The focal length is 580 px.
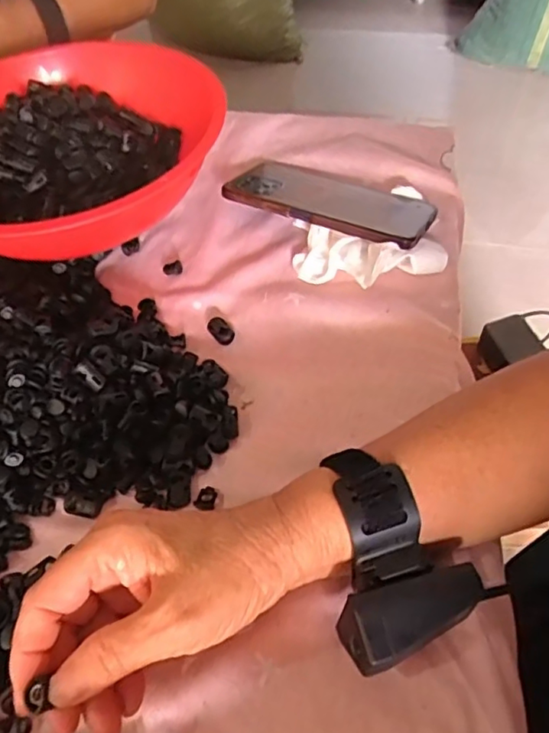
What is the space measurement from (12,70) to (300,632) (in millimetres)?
494

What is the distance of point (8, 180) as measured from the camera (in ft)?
1.424

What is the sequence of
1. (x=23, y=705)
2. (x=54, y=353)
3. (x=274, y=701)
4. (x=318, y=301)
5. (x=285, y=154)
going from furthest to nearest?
(x=285, y=154), (x=318, y=301), (x=54, y=353), (x=274, y=701), (x=23, y=705)

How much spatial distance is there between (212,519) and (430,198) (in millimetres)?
339

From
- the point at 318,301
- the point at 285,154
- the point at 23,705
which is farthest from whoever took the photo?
the point at 285,154

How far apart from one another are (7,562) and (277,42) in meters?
1.693

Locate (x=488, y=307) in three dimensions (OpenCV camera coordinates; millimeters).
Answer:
(436, -121, 1188)

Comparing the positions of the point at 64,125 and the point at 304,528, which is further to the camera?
the point at 64,125

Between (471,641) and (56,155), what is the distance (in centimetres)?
44.0

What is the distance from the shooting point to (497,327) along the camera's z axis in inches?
28.87

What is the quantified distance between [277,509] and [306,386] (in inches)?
4.81

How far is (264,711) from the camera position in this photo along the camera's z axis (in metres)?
0.285

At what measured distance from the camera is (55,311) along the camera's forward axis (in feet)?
1.300

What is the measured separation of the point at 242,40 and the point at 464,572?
68.80 inches

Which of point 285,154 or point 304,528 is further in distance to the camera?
point 285,154

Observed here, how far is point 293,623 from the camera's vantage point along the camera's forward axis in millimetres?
303

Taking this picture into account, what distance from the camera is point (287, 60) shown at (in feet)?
5.580

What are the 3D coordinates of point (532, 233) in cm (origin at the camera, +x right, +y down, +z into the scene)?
(63.8, -32.8, 144.0)

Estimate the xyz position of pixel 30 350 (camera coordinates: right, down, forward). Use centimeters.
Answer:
(-15.4, -1.0, 36.7)

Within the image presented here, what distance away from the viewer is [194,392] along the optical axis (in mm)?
372

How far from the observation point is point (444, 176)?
0.507 meters

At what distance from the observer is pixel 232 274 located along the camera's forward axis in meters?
0.454
